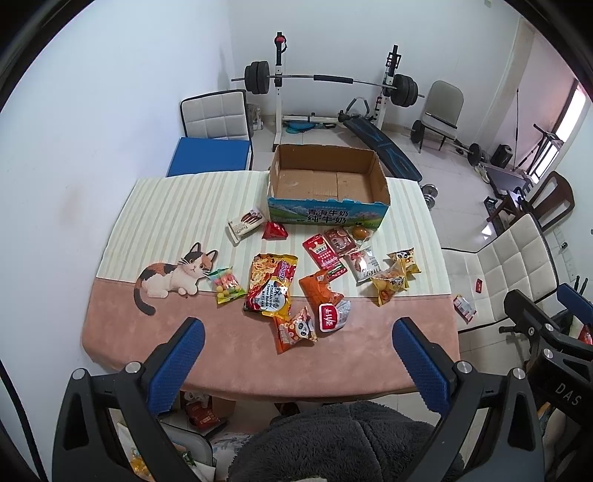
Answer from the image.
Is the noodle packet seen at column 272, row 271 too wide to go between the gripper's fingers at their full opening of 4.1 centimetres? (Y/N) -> Y
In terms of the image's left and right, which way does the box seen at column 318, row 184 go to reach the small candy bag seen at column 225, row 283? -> left
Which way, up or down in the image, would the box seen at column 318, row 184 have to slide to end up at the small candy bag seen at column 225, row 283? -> down
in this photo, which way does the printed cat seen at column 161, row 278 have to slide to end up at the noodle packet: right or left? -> right
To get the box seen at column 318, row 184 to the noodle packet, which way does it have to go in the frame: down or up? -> down
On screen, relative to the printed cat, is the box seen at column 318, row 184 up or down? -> up
